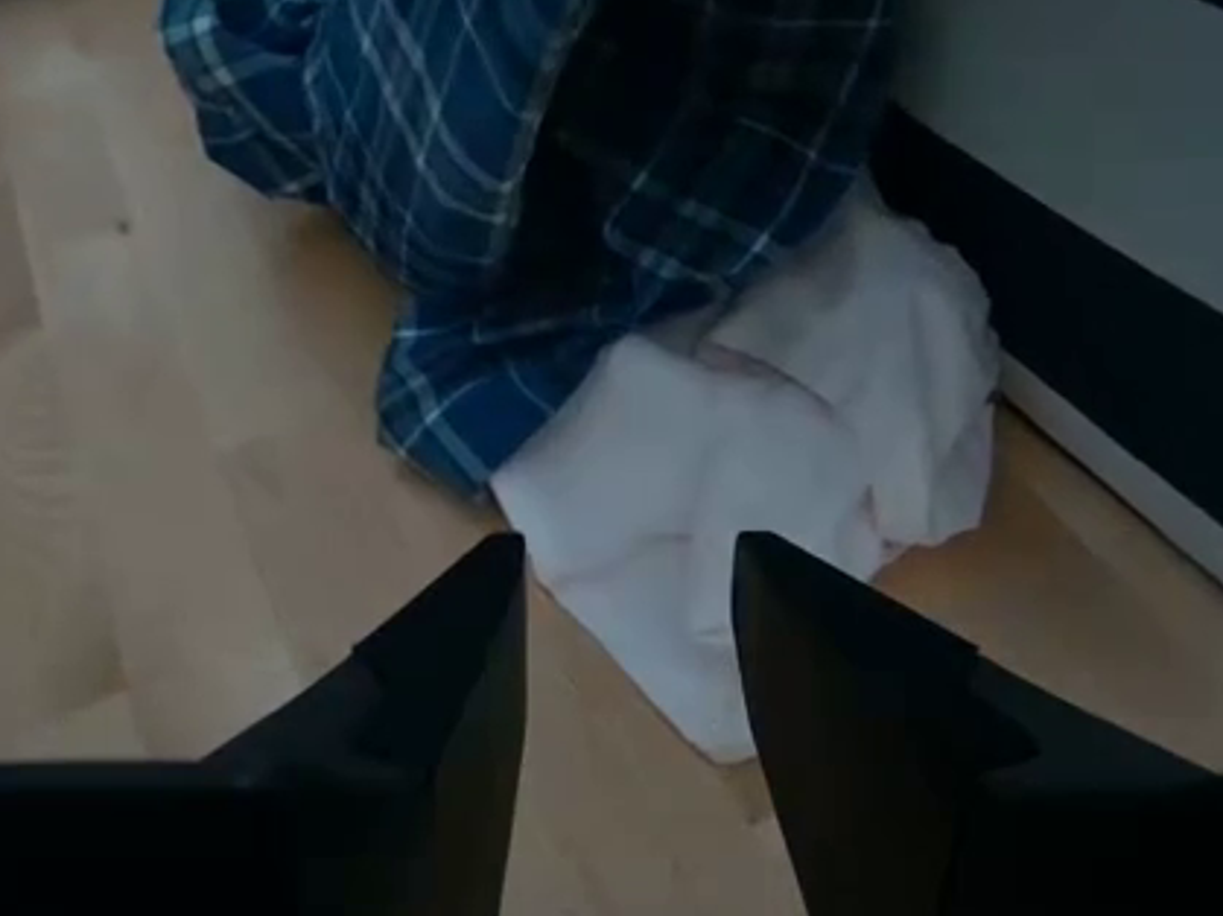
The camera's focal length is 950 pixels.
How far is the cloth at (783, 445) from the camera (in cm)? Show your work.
Actual span ≈ 14.3 cm
Opposite edges: (596, 638), (963, 262)
Span in pixels = sqrt((963 - 596)^2 + (638 - 262)^2) = 525 px
Distance from the camera = focal length * actual span / span in pixels = 950 * 14.3 / 525 = 25.9 cm
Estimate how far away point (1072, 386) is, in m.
0.270
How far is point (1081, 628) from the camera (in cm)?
25.7
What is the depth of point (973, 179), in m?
0.261
